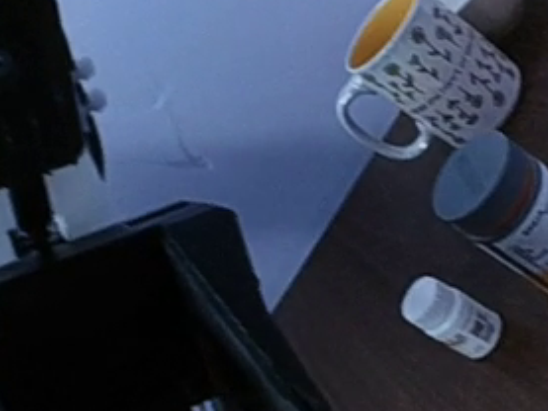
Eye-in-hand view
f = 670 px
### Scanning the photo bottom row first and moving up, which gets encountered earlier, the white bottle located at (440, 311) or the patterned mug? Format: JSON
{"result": "the white bottle"}

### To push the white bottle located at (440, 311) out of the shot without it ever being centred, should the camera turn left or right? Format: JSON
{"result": "left"}

